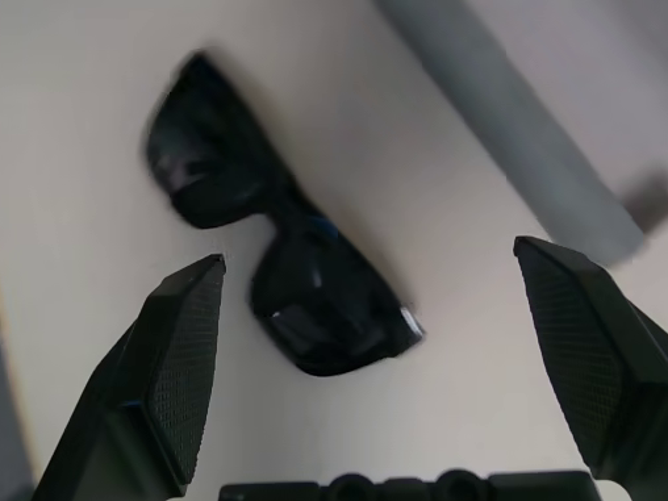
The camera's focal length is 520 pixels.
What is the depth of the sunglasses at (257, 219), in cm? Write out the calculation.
Actual span: about 13.6 cm
Edges: (163, 99), (371, 364)
Span in the image = sqrt((371 - 163)^2 + (364 - 99)^2) = 337 px
Depth = focal length * actual span / span in the image = 520 * 13.6 / 337 = 21.0 cm
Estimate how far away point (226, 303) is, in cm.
21.4
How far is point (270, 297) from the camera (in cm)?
20.4
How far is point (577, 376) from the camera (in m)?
0.099
